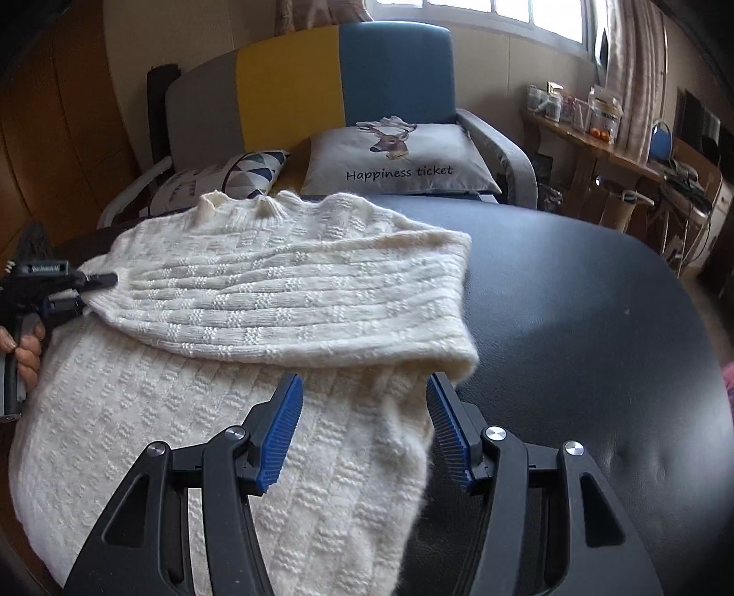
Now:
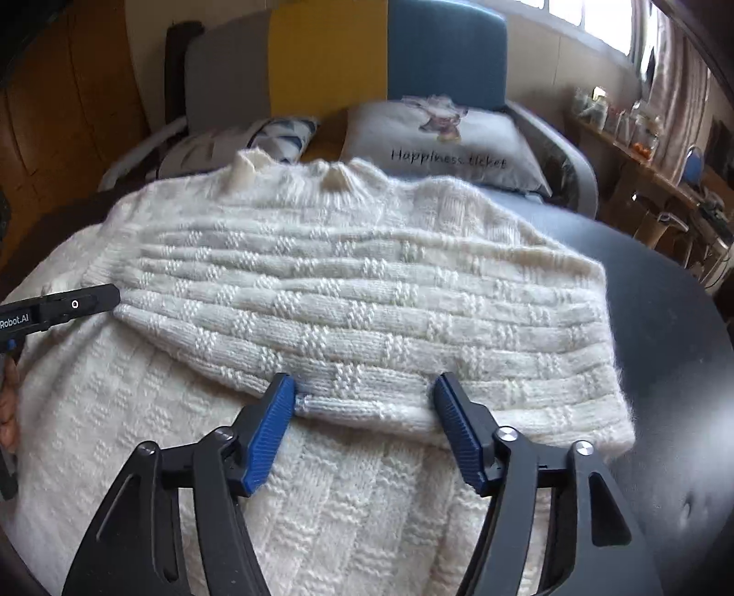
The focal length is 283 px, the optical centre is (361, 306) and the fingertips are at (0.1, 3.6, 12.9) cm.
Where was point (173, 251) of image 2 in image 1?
[152, 283]
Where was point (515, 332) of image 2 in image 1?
[370, 293]
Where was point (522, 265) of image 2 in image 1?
[386, 248]
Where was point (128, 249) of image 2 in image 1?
[122, 284]
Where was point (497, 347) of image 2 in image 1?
[354, 304]
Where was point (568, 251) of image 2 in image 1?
[433, 229]
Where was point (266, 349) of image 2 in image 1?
[208, 327]
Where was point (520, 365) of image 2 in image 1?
[372, 311]
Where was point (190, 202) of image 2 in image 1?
[171, 234]
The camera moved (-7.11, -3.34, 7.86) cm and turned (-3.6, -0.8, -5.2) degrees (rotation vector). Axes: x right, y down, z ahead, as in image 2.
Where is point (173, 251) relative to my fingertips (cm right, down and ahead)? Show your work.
Match in image 1: (152, 283)
Lens distortion: too large to triangulate
Estimated depth ≈ 16.6 cm
Right of the camera ≈ -13.4 cm
Down from the camera ≈ -3.9 cm
Offset = (right, down, depth) - fingertips = (-13.4, -3.9, 16.6) - (0.1, 3.6, 12.9) = (-13.5, -7.5, 3.7) cm
Between the fingers? no
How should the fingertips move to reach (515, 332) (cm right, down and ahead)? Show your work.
Match in image 1: (370, 293)
Lens distortion: too large to triangulate
Estimated depth ≈ 12.6 cm
Right of the camera ≈ 7.7 cm
Down from the camera ≈ 1.3 cm
Offset = (right, down, depth) - fingertips = (7.7, 1.3, 12.6) - (0.1, 3.6, 12.9) = (7.6, -2.3, -0.3) cm
Between the fingers? no
